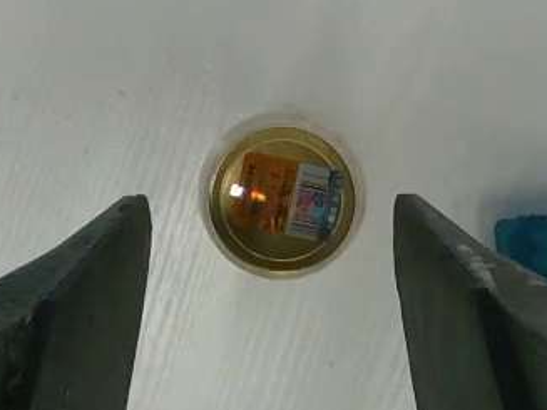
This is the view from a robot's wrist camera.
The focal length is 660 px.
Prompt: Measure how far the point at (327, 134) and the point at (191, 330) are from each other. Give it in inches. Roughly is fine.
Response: 4

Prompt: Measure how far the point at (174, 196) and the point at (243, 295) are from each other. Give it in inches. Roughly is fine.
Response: 2

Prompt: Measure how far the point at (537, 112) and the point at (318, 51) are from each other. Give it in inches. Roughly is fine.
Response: 3

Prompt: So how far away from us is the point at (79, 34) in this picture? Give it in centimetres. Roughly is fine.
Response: 25

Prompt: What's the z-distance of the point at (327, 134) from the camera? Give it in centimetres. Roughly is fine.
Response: 25

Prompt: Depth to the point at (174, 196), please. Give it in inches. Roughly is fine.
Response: 10

